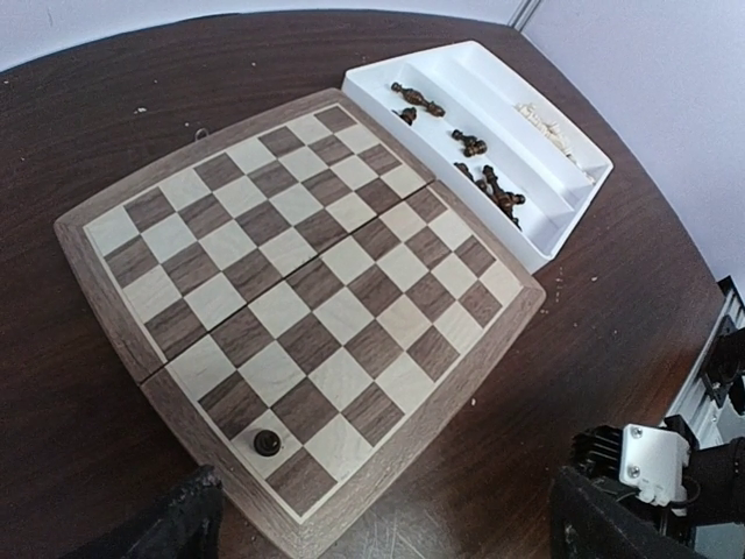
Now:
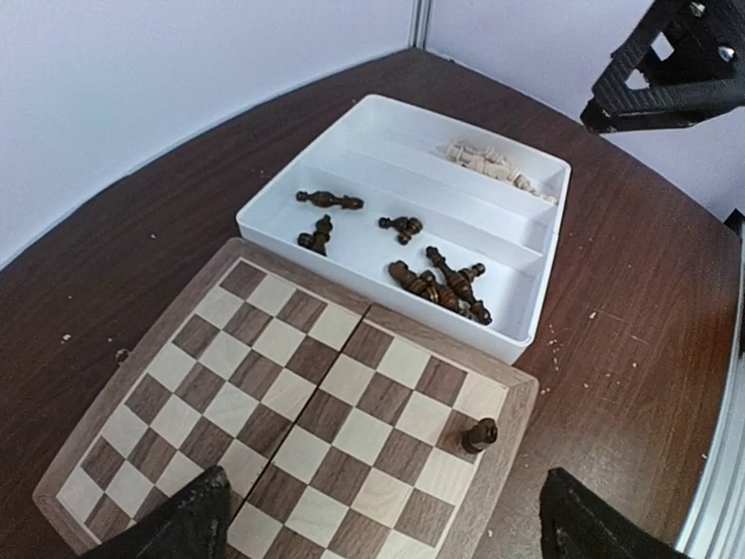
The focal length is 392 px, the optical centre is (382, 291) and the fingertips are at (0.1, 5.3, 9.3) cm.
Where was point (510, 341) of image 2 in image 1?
[536, 251]
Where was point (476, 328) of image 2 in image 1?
[513, 229]
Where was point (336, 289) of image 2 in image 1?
[411, 157]
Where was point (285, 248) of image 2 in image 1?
[380, 111]
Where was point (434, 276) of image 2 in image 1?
[486, 186]
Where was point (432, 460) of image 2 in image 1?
[452, 310]
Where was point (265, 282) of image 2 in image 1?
[354, 128]
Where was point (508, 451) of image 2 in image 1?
[511, 331]
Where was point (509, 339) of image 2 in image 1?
[536, 249]
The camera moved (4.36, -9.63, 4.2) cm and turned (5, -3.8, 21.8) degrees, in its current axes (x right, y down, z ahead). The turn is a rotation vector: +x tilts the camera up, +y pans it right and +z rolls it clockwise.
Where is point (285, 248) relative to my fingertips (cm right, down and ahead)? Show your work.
Same point in image 1: (380, 111)
Lens distortion: too large to triangulate
Depth by eye ≈ 31.8 cm
Right of the camera ≈ -8.1 cm
Down from the camera ≈ -3.5 cm
From the fingertips = (right, down, depth) - fingertips = (-8.1, -3.5, 31.8) - (0.1, 5.3, 9.3) = (-8.2, -8.8, 22.5) cm
Between the fingers? no
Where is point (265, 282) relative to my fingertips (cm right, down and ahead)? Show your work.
Same point in image 1: (354, 128)
Lens distortion: too large to triangulate
Depth by eye ≈ 30.9 cm
Right of the camera ≈ -9.5 cm
Down from the camera ≈ -0.7 cm
From the fingertips = (right, down, depth) - fingertips = (-9.5, -0.7, 30.9) - (0.1, 5.3, 9.3) = (-9.6, -6.0, 21.6) cm
Between the fingers? no
